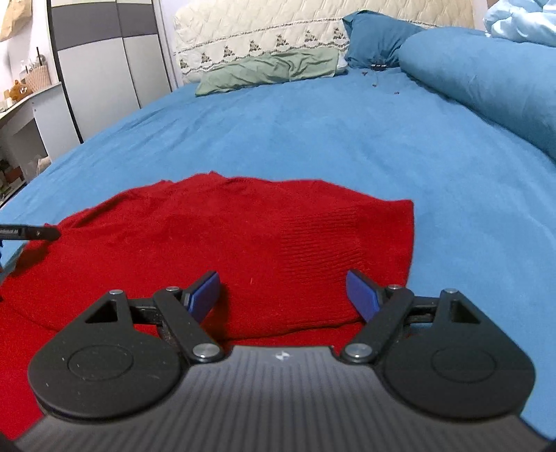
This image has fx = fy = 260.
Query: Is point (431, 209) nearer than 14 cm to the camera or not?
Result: no
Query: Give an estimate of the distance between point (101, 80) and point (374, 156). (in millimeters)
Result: 1336 mm
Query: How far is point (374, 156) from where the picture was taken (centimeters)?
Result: 29.1 cm
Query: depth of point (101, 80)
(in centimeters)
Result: 90.6 cm
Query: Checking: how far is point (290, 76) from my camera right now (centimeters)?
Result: 89.7 cm
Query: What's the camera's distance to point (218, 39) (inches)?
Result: 45.9 in
